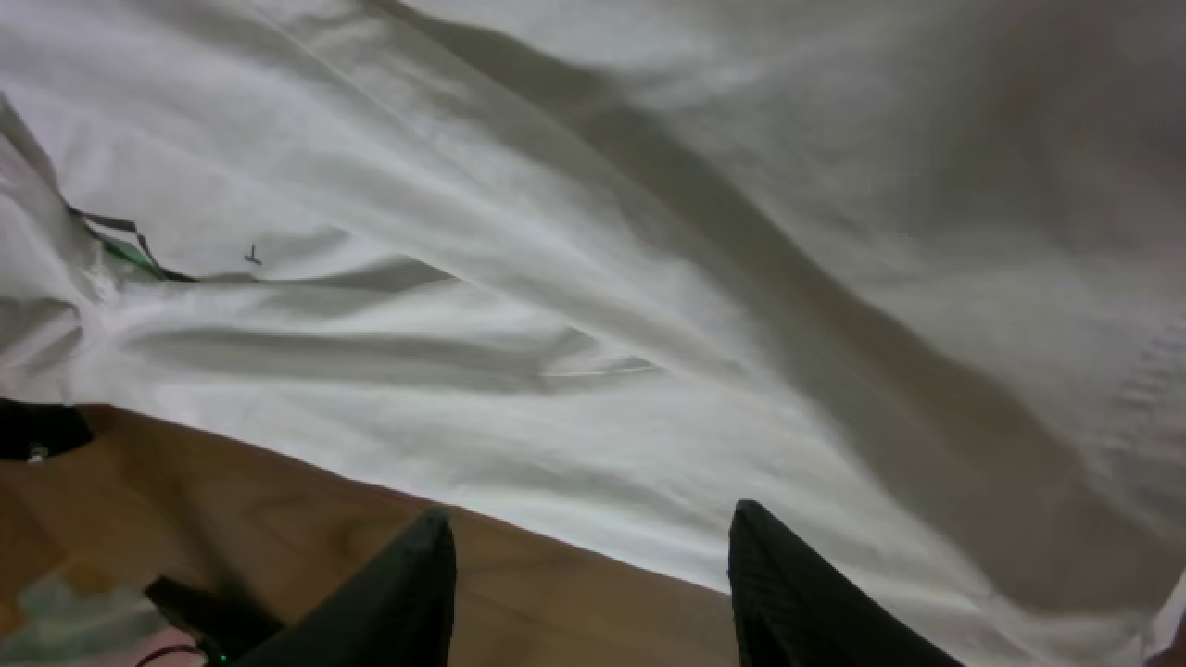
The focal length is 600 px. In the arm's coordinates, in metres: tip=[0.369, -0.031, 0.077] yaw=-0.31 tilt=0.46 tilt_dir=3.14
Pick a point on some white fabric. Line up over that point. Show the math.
White fabric: at (701, 252)
Where the gripper would land: (732, 300)
Error right in the picture: about -0.010 m
Error up in the picture: about 0.012 m
Picture right, in the arm's axes = (cos(yaw), sin(yaw)) = (cos(-0.31), sin(-0.31)) = (0.952, -0.305)
Picture up, in the arm's axes = (-sin(yaw), cos(yaw)) = (0.305, 0.952)
Move = error right * picture right + error up * picture up = -0.010 * (0.952, -0.305) + 0.012 * (0.305, 0.952) = (-0.006, 0.014) m
Goal = tip + move = (0.369, -0.031) + (-0.006, 0.014) = (0.363, -0.017) m
Length of the move = sqrt((-0.006)^2 + 0.014^2) = 0.015 m
Already lined up (within 0.02 m)? 0.015 < 0.02, so yes
